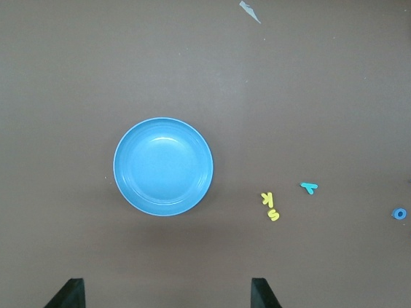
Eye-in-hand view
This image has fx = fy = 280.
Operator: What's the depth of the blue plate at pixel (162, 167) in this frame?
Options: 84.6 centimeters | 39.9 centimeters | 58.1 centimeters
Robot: 58.1 centimeters
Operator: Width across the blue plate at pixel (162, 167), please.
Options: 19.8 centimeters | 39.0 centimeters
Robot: 19.8 centimeters
